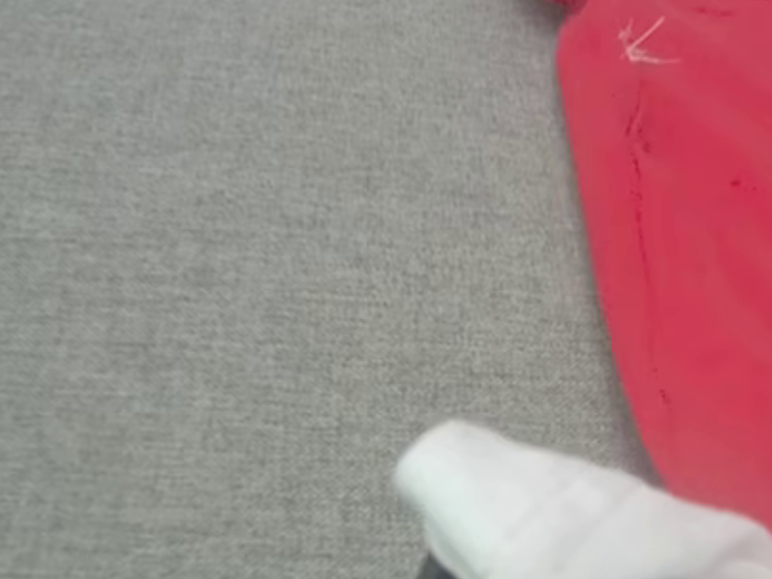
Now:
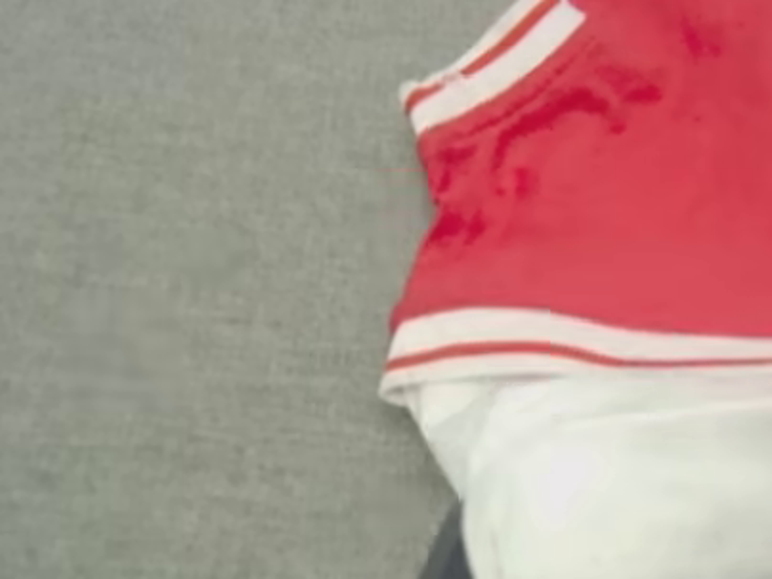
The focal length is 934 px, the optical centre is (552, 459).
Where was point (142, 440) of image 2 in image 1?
out of view
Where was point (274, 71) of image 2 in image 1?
[15, 216]
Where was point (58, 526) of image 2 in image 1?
out of view
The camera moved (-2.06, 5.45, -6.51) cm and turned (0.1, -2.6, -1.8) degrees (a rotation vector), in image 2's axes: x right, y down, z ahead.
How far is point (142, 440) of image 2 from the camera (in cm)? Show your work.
In image 1: out of view, so can't triangulate
Estimated depth ≈ 17.6 cm
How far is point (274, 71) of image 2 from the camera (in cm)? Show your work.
In image 1: (15, 216)
Lens distortion: too large to triangulate
Estimated depth ≈ 25.0 cm
